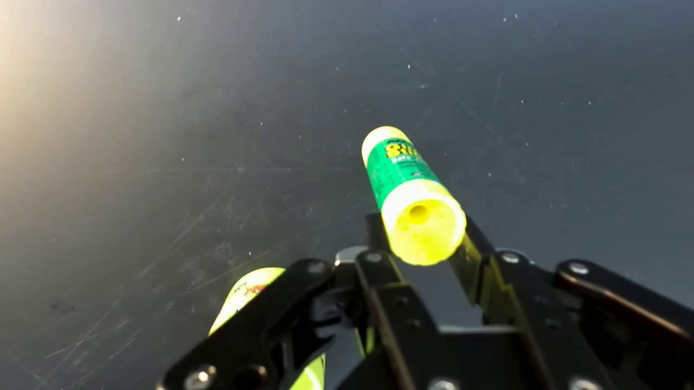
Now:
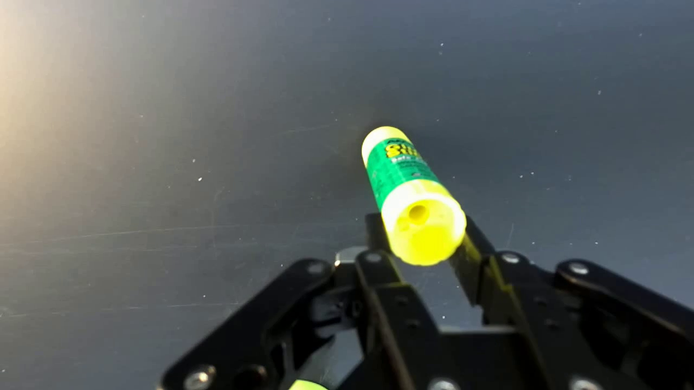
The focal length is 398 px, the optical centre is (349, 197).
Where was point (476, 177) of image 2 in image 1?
[458, 23]
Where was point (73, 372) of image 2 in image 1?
[49, 250]
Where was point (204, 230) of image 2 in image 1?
[183, 80]
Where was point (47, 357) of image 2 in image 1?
[24, 230]
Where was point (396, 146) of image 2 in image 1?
moved
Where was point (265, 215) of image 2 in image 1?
[244, 64]
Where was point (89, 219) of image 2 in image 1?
[70, 66]
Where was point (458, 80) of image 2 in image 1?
out of view
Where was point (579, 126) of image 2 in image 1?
out of view
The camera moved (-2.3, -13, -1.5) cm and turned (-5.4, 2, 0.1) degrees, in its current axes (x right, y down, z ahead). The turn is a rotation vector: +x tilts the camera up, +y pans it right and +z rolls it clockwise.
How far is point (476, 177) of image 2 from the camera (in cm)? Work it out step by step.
In image 1: (458, 23)
Lens distortion: small
Corrected for the turn = (458, 23) rotated by (5.4, -2, -0.1) degrees = (448, -22)
Disparity in y = -22 - 177 = -199 px
Pixels from centre = -22 - 197 = -219 px
Depth = (focal length * move down - pixels from centre * move ahead) / disparity = (398 * (-13) - (-219) * (-1.5)) / (-199) = (-5174 - 328.5) / (-199) = -5502.5 / (-199) = 27.7 cm
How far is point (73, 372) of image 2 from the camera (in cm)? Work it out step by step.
In image 1: (49, 250)
Lens distortion: small
Corrected for the turn = (49, 250) rotated by (5.4, -2, -0.1) degrees = (29, 214)
Disparity in y = 214 - 372 = -158 px
Pixels from centre = 214 - 197 = 17 px
Depth = (focal length * move down - pixels from centre * move ahead) / disparity = (398 * (-13) - 17 * (-1.5)) / (-158) = (-5174 - (-25.5)) / (-158) = -5148.5 / (-158) = 32.6 cm
